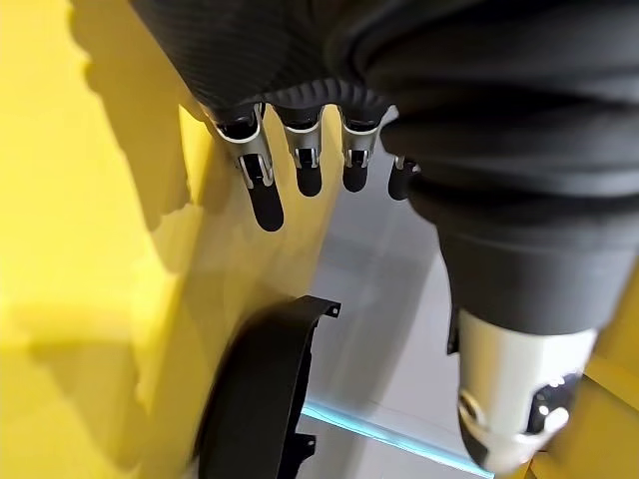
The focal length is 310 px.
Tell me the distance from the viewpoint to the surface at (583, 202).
4.5 cm or so.

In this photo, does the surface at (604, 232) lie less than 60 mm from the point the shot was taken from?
Yes

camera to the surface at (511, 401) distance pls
About 6.3 cm.

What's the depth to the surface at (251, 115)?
Its depth is about 11.4 cm.

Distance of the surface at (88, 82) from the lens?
Looks like 8.8 cm.

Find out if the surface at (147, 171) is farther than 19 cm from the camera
No

